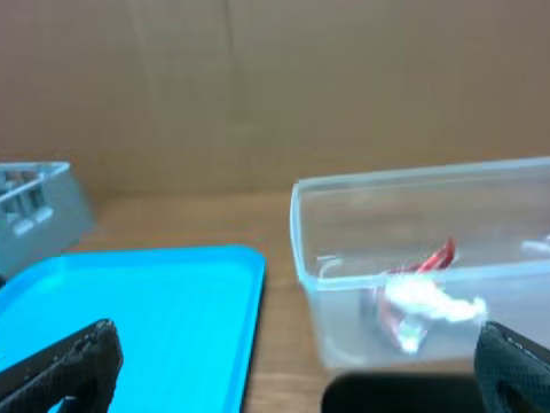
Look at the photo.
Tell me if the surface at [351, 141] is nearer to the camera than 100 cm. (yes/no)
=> Yes.
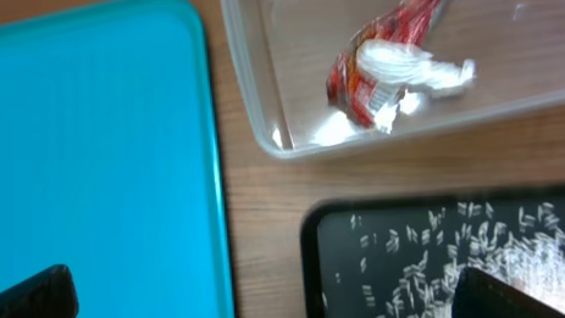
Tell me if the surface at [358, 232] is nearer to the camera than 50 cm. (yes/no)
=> Yes.
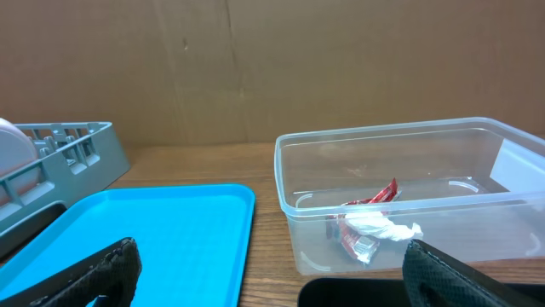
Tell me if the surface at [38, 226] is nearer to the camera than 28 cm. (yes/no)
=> No.
